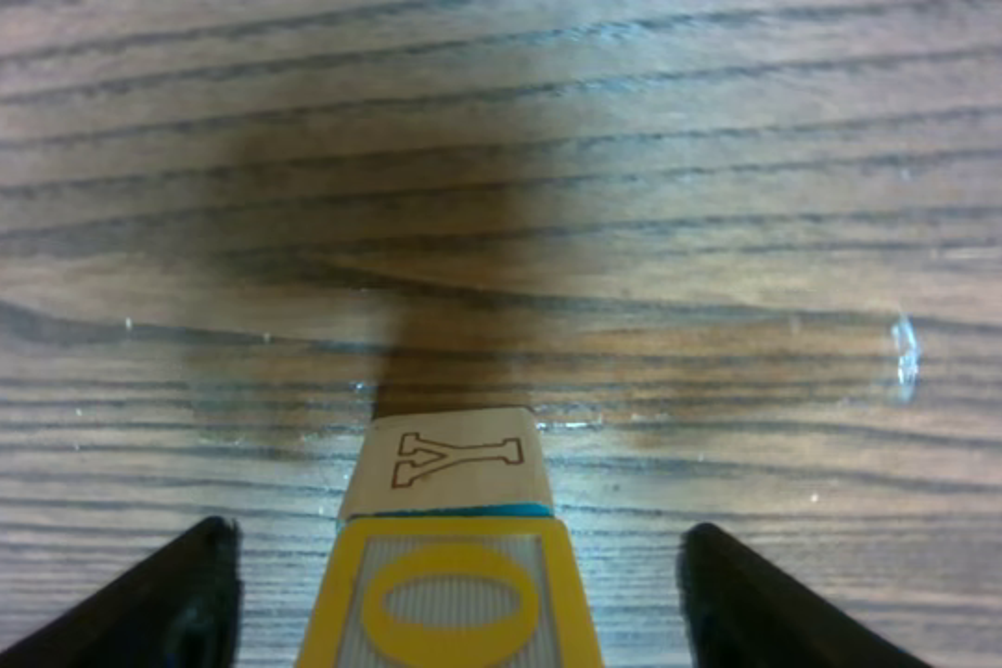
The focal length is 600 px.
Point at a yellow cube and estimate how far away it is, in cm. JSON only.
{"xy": [451, 590], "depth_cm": 6.8}
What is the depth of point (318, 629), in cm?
6.4
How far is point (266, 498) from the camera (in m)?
0.12
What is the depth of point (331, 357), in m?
0.11
